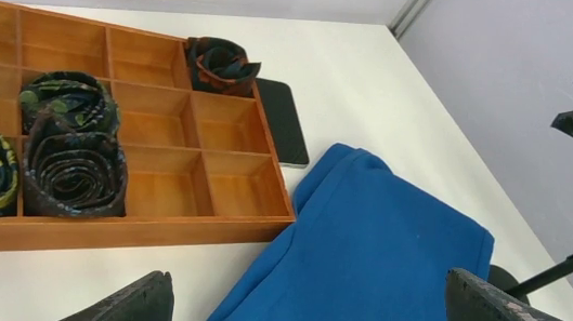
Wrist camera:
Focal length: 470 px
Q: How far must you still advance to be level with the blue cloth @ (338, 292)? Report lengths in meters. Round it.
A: I'd say 0.18 meters.
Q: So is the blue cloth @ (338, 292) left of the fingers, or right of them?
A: My answer: right.
